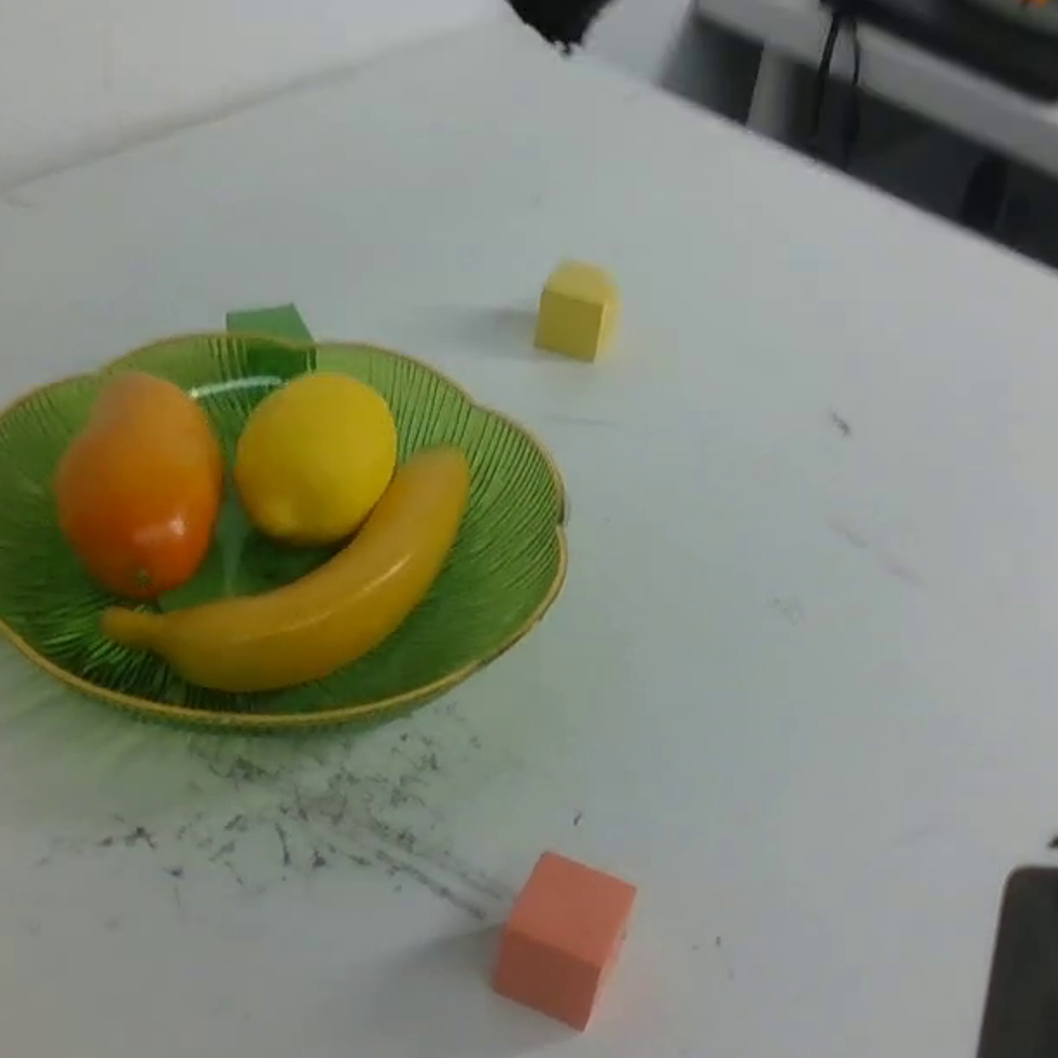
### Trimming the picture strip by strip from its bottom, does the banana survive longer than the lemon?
no

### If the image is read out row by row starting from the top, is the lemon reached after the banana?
no

